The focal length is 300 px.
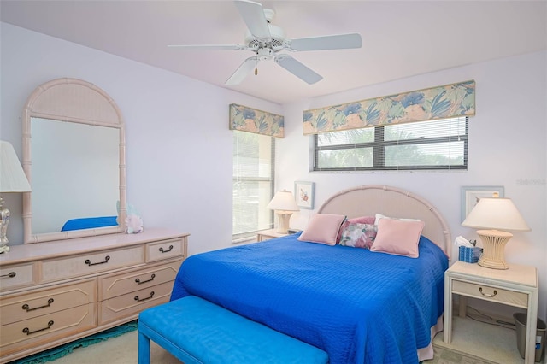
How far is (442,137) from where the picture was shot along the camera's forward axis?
331 cm

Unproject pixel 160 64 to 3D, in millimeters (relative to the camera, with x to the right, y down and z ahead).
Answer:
(-1180, -1225, 3154)

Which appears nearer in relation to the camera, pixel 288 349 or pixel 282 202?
pixel 288 349

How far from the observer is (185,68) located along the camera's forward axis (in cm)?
326

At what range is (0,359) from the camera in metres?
1.98

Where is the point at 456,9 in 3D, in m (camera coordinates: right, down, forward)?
(1.24, -1.17, 2.05)

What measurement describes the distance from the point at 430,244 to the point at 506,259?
2.18 ft

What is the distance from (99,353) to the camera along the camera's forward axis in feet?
7.52

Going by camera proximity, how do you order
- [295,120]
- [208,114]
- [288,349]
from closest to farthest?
[288,349]
[208,114]
[295,120]

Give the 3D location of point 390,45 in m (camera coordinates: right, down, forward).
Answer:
(1.00, -1.17, 2.60)

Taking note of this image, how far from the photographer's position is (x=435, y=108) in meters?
3.22

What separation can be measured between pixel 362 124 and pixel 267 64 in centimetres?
144

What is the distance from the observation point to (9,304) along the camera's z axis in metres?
2.03

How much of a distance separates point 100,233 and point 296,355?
2200mm

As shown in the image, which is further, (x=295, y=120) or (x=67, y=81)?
(x=295, y=120)

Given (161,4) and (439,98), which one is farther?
(439,98)

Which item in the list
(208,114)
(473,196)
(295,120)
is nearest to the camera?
(473,196)

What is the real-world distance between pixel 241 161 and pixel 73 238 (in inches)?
87.8

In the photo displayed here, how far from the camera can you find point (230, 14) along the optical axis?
84.0 inches

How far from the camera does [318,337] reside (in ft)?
5.34

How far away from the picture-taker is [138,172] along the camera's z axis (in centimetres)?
314

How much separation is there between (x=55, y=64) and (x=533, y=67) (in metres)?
4.23

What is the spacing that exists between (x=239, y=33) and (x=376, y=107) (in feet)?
6.43
